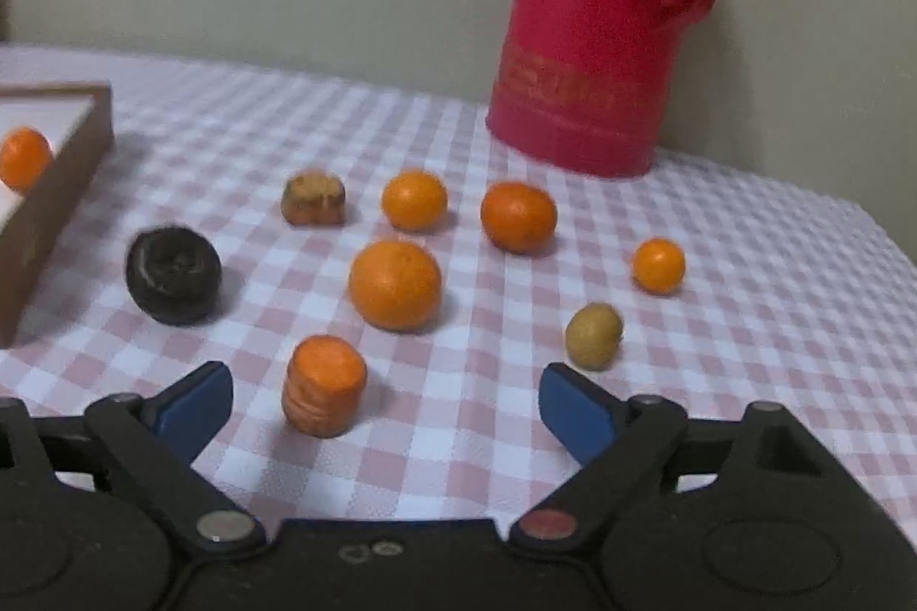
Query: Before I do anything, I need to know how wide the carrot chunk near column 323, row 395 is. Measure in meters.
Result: 0.027 meters.
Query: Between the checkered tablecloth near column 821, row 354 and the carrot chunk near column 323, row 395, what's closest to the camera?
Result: The carrot chunk.
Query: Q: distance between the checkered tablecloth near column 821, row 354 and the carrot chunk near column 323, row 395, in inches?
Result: 11.2 inches.
